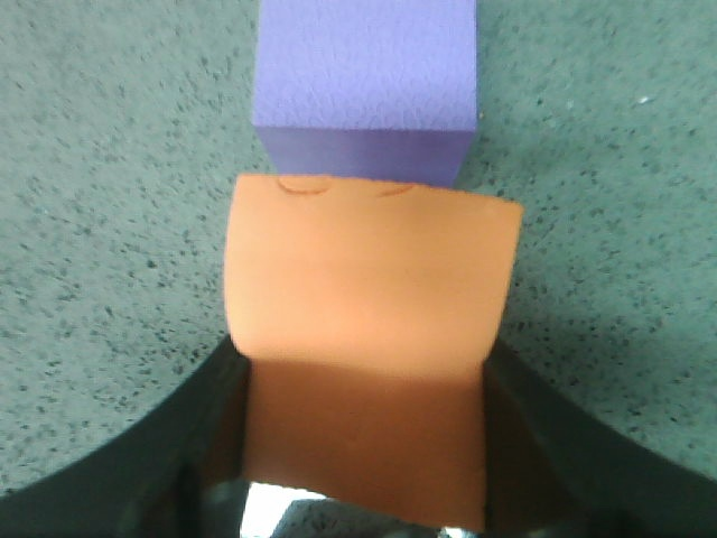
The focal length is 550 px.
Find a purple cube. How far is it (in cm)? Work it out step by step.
Pixel: (366, 84)
Endpoints: (254, 93), (476, 93)
Span in pixels = 476 - 254 = 222 px
Physical span ≈ 5.9 cm
Depth = focal length * physical span / span in pixels = 550 * 5.9 / 222 = 14.6 cm
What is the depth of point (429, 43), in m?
0.150
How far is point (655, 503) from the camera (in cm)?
6.3
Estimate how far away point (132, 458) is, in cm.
7.2
